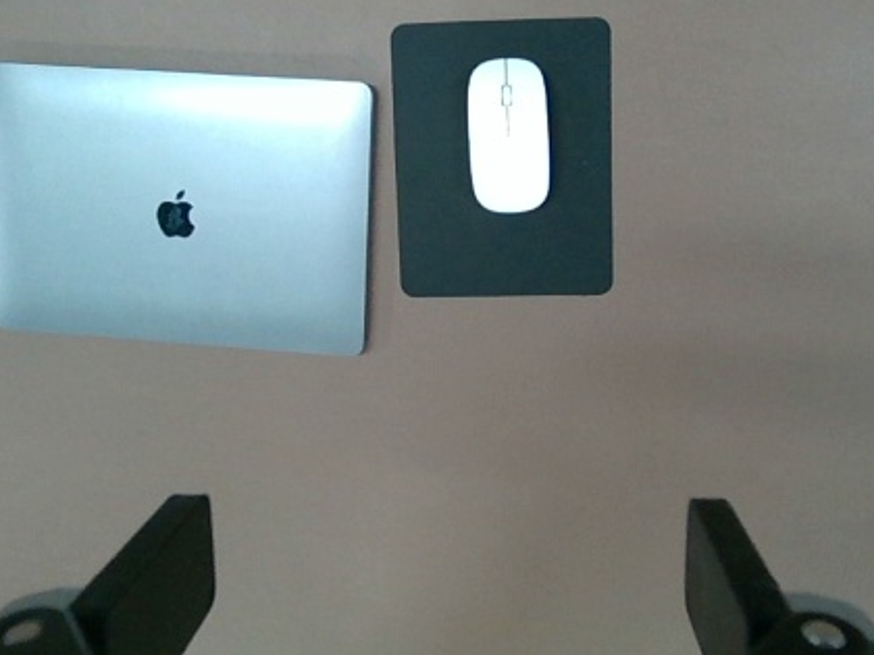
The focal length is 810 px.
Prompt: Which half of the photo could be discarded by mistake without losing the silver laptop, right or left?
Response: Right.

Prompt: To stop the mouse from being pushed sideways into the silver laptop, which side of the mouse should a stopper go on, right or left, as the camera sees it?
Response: Left.

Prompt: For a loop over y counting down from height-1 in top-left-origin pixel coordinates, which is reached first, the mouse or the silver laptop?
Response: The silver laptop.

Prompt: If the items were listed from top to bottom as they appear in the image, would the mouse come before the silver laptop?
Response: Yes.

